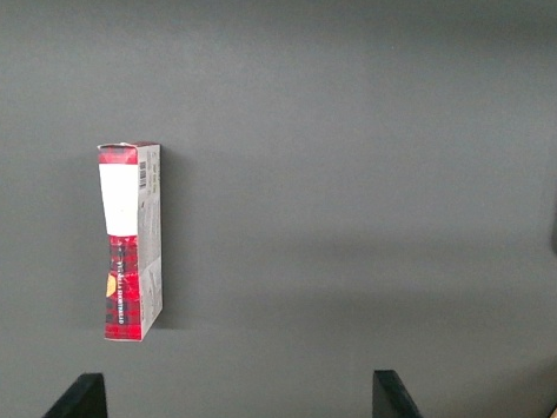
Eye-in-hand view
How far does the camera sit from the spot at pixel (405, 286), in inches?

About 21.8 in.

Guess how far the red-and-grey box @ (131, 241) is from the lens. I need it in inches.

About 17.4 in.

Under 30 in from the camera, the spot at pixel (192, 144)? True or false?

True.

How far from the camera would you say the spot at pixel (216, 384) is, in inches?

About 22.3 in.

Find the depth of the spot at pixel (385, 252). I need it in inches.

About 21.5 in.

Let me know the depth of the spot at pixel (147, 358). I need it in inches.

About 22.0 in.

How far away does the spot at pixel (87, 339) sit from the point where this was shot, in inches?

About 21.8 in.

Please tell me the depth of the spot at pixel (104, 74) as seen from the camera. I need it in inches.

About 19.8 in.

